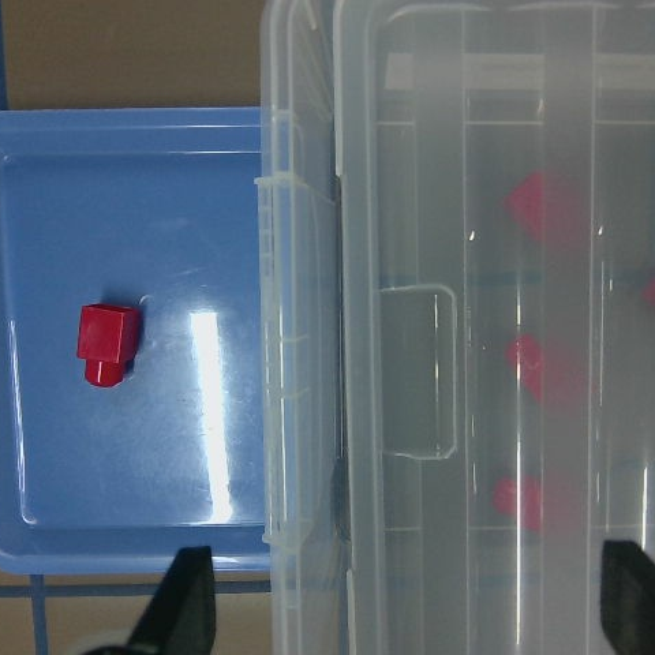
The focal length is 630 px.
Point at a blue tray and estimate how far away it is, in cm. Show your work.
Position in the image: (112, 205)
Endpoints: (100, 111), (109, 571)
Apparent span = sqrt((109 - 100)**2 + (571 - 111)**2) = 460 px
Actual span ~ 33.7 cm
Depth = focal length * actual span / apparent span = 630 * 33.7 / 460 = 46.2 cm
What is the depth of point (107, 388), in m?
0.480
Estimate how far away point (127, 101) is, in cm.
46.1
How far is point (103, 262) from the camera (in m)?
0.470
